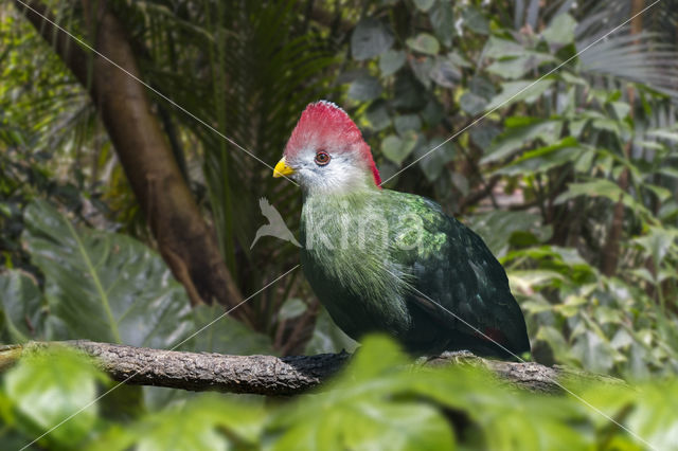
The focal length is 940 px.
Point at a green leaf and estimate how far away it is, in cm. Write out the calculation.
Pixel: (104, 282)
Edges: (25, 222), (180, 337)
Span in the image = sqrt((180 - 25)^2 + (337 - 222)^2) = 193 px
Real span ≈ 24.0 cm
Distance = focal length * real span / span in the image = 940 * 24.0 / 193 = 116.9 cm
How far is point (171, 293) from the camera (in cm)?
115.4
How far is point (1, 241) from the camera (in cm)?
154.2
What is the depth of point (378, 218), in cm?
73.9
